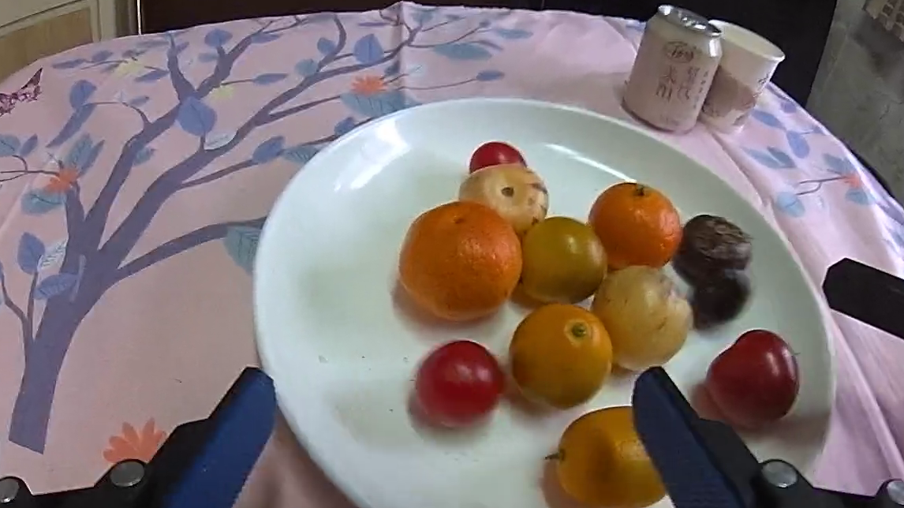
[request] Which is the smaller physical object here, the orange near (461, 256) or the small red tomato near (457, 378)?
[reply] The small red tomato
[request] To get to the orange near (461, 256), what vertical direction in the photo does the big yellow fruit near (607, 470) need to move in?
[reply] Up
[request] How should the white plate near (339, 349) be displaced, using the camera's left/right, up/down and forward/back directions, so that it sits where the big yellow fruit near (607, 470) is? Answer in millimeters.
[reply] Right by 88mm, down by 28mm and back by 46mm
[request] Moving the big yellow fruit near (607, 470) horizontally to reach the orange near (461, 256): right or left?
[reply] Left
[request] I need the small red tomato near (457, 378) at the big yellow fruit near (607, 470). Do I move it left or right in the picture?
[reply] Right
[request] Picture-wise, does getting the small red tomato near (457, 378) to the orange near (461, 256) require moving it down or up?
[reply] Up
